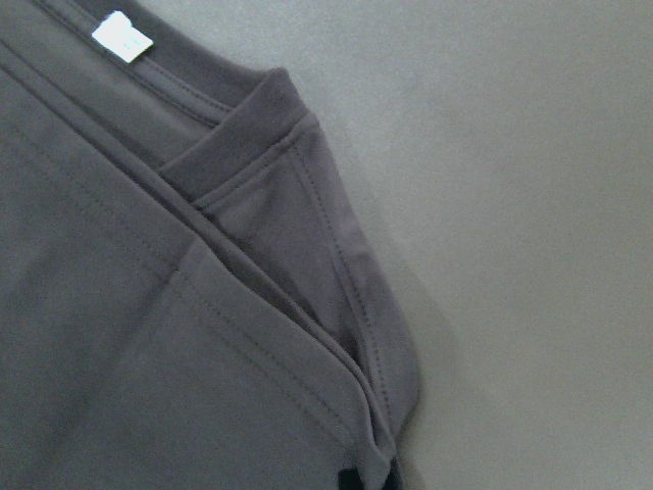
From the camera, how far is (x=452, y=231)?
0.160 metres

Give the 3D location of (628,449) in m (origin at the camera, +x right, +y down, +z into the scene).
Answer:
(0.098, 0.067, 0.153)

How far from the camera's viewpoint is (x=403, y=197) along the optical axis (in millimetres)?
161

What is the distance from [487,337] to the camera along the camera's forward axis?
0.158 metres

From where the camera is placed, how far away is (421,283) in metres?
0.160

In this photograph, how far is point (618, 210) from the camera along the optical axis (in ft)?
0.510

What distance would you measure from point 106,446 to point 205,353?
0.049 meters

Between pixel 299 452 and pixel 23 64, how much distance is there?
0.551ft

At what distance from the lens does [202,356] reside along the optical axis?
16.0cm

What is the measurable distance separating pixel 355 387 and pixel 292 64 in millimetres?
112

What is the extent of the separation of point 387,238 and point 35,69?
140 millimetres

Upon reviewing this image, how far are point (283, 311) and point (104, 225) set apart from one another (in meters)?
0.070

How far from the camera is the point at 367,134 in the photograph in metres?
0.162

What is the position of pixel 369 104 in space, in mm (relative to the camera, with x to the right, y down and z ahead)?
(14, -48, 163)

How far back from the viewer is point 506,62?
0.159 metres

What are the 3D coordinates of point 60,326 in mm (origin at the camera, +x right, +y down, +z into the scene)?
(-94, 29, 166)

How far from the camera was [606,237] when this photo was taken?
156mm

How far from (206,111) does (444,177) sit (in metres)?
0.085
